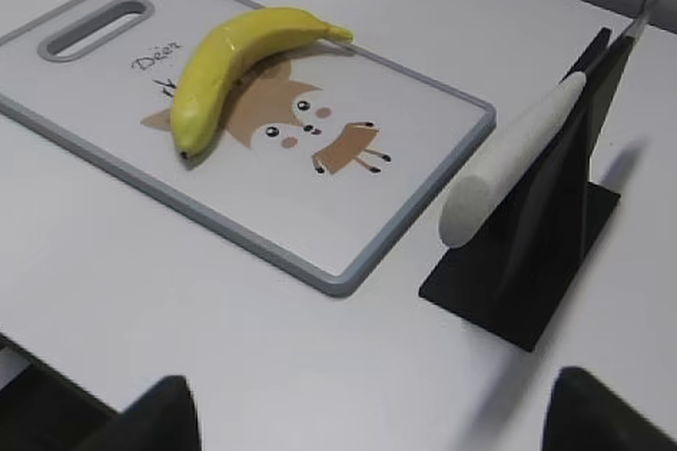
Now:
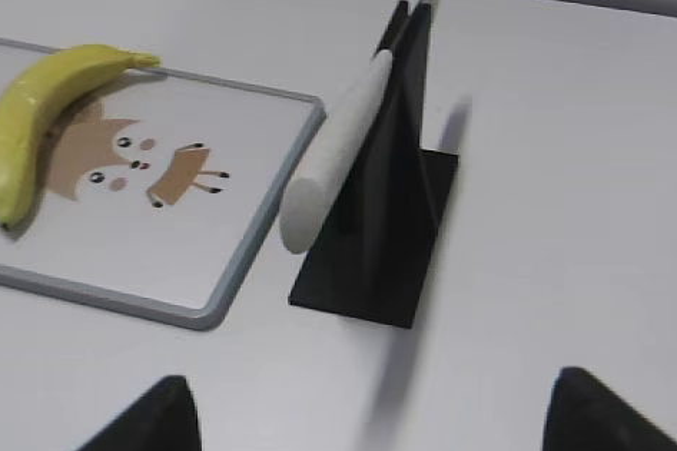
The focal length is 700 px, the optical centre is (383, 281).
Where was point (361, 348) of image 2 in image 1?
[476, 357]
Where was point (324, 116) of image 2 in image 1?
[493, 125]
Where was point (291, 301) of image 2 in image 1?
[420, 293]
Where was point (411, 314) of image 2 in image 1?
[535, 338]
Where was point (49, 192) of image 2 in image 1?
[227, 134]
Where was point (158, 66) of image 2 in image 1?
[349, 42]
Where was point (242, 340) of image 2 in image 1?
[366, 316]
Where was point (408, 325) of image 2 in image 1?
[530, 348]
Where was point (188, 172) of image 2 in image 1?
[354, 147]
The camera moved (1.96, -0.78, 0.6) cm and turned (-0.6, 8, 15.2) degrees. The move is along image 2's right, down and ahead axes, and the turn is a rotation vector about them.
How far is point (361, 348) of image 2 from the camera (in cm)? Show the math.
Same point in image 1: (476, 357)
Lens distortion: small
With the camera's turn undone = (476, 357) rotated by (0.6, -8, -15.2) degrees = (394, 335)
Shift in x = 394 - 361 = 33 px
Pixels from centre = 394 - 383 = 11 px
Depth = (focal length * move right - pixels from centre * move ahead) / shift = (700 * 1.96 - 11 * 0.6) / 33 = (1372 - 6.6) / 33 = 1365.4 / 33 = 41.4 cm
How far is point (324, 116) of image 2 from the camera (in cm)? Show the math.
Same point in image 1: (493, 125)
Lens distortion: small
With the camera's turn undone = (493, 125) rotated by (0.6, -8, -15.2) degrees = (350, 108)
Shift in x = 350 - 324 = 26 px
Pixels from centre = 350 - 383 = -33 px
Depth = (focal length * move right - pixels from centre * move ahead) / shift = (700 * 1.96 - (-33) * 0.6) / 26 = (1372 - (-19.8)) / 26 = 1391.8 / 26 = 53.5 cm
